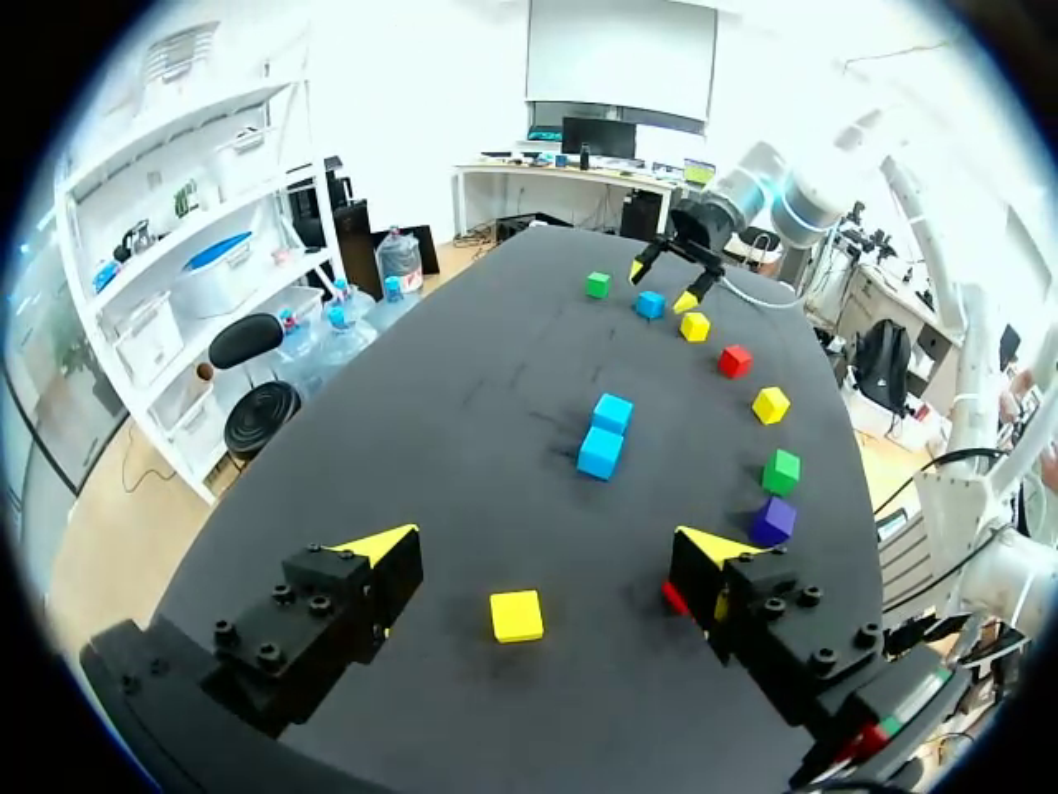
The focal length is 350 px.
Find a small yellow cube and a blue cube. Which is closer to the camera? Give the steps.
Small yellow cube: pixel (696, 323), depth: about 44.3 cm
Blue cube: pixel (600, 450), depth: about 28.4 cm
Depths: 28.4 < 44.3
Closer to the camera: blue cube
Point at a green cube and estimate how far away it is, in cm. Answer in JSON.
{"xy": [784, 467], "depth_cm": 27.2}
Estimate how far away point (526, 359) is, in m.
0.414
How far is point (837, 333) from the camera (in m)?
1.550
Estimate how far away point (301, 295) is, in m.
1.336
